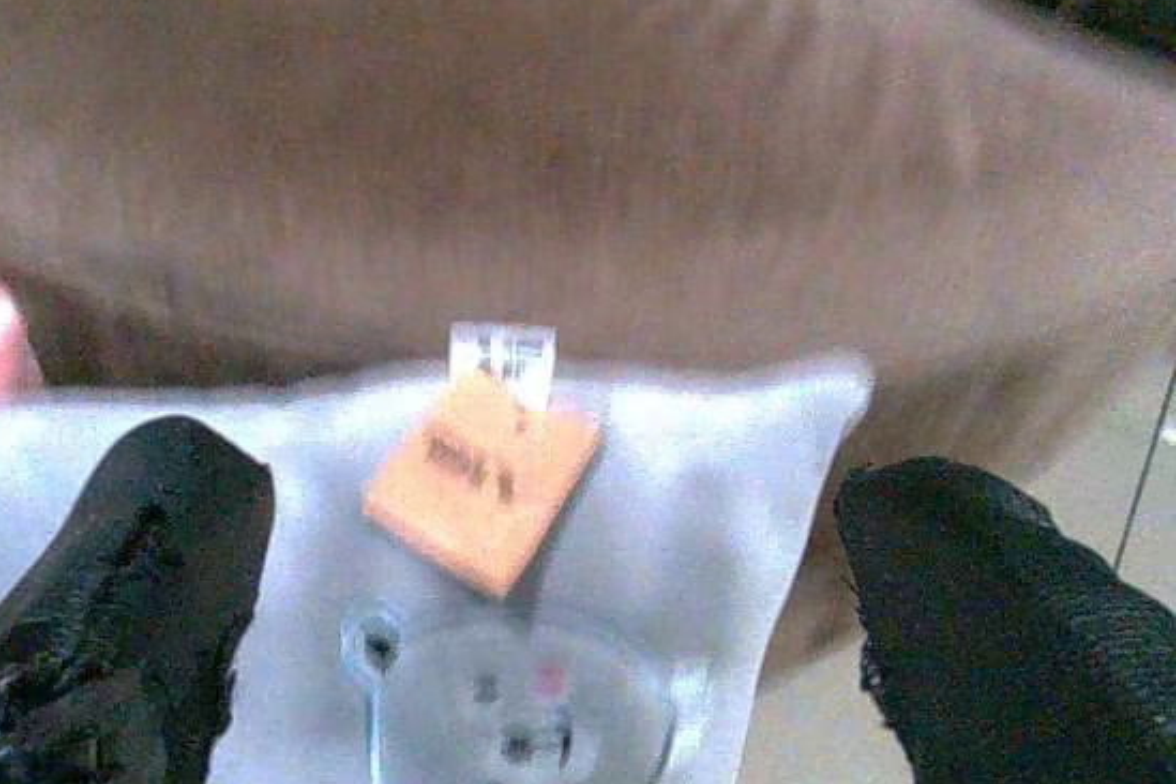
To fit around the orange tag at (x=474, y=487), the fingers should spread 4.1 centimetres.
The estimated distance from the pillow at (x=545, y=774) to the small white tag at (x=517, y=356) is 10.5 centimetres.
